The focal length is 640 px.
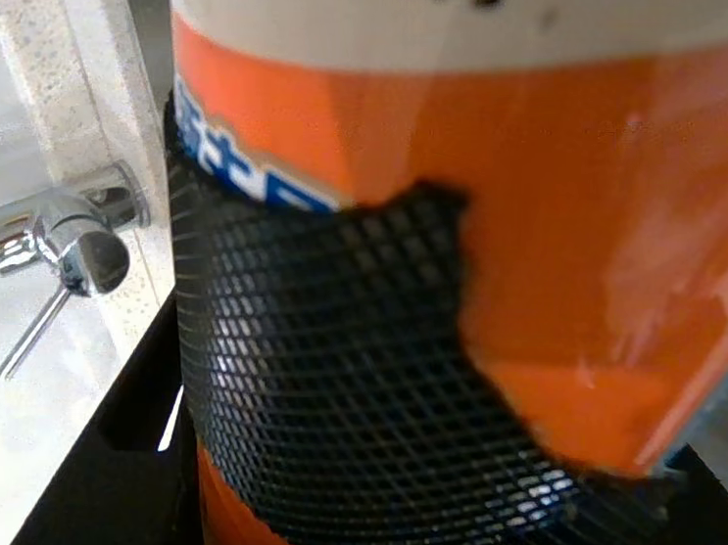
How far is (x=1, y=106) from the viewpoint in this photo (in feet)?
1.307

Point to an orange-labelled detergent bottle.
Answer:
(538, 228)

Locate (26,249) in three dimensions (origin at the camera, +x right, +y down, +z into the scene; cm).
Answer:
(-21.1, -1.5, 38.0)

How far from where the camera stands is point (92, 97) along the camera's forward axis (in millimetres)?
421

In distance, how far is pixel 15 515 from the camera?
1.846 ft

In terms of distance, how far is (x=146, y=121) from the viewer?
0.380 meters

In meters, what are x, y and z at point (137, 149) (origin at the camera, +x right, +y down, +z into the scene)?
(-0.144, -0.079, 0.396)

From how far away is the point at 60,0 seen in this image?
0.388m

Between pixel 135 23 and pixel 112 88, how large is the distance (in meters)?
0.061

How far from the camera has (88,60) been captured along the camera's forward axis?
0.402 m

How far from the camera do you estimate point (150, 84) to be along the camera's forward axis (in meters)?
0.367

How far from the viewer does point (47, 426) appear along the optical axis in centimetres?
53.8

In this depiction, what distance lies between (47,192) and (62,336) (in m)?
0.154

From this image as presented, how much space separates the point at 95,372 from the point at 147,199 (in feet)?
0.671
